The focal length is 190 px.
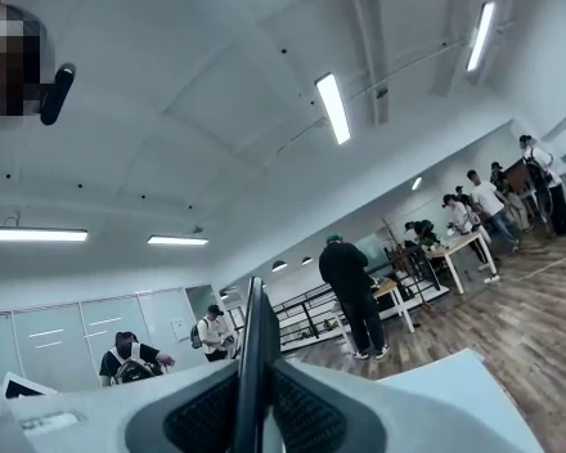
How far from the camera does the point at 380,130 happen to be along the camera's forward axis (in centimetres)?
367.8

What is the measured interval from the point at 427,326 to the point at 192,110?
4.133 m

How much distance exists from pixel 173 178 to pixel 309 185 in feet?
8.563

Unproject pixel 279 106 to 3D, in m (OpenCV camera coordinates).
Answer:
(-0.019, -1.790, 2.754)

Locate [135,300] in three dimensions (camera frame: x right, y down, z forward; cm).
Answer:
(-265.5, 125.6, 275.7)

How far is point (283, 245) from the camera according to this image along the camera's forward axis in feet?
13.724

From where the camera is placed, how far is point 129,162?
7.323 feet

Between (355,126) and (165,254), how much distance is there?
15.737 feet

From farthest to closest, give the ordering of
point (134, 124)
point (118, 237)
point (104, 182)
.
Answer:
point (118, 237)
point (104, 182)
point (134, 124)

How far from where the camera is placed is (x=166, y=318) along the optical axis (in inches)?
120.64

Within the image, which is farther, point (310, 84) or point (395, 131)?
point (395, 131)

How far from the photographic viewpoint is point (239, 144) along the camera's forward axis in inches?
121.52

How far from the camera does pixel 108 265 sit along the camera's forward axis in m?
2.670

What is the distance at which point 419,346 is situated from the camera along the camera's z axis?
68.84 inches

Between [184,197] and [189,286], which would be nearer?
[184,197]

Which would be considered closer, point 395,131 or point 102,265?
point 102,265

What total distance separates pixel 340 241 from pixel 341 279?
0.503m

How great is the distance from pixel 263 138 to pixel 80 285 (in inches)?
152.45

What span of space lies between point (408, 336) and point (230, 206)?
4.202 meters

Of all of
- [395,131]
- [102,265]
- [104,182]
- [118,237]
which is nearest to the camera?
[104,182]

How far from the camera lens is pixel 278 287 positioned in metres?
7.193

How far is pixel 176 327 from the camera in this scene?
123.03 inches

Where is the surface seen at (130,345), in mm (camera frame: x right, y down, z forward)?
(-1307, 982, 1171)
